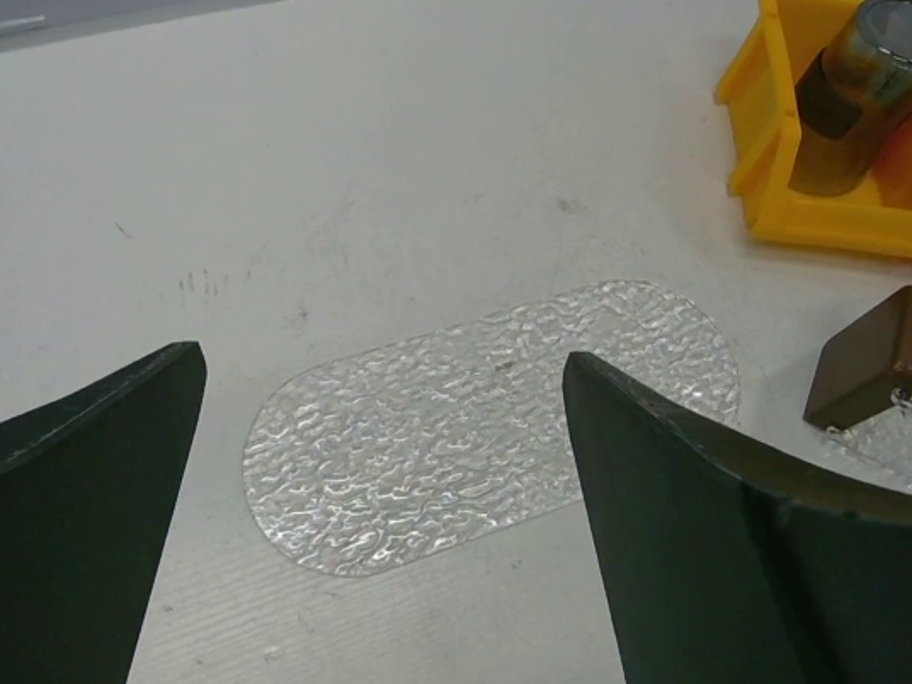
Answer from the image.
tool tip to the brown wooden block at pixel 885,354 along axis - 10.4 cm
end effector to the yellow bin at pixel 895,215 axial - 21.4 cm
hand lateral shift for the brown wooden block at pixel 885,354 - 24.2 cm right
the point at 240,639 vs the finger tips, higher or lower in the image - lower
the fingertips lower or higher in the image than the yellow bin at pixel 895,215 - lower
